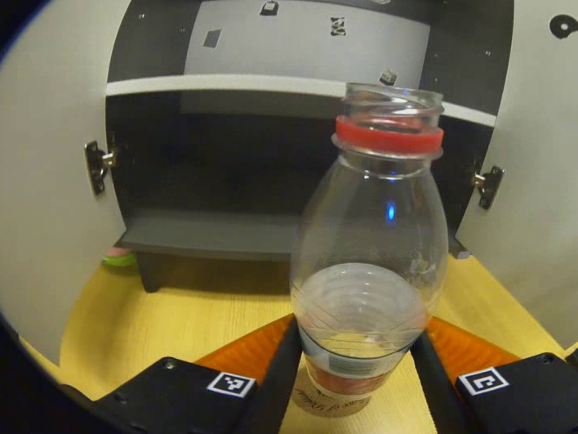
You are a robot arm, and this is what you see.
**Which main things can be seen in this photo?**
A clear plastic bottle, a gripper, an open cabinet and a wooden surface are in view.

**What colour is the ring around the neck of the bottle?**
The ring around the bottle's neck is red.

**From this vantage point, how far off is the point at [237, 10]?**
About 35.4 centimeters.

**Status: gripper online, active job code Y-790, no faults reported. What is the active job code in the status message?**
Y-790

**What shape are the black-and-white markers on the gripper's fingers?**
Square

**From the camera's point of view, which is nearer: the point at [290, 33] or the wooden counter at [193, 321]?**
The wooden counter at [193, 321].

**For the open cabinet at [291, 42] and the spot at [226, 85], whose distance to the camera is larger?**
The open cabinet.

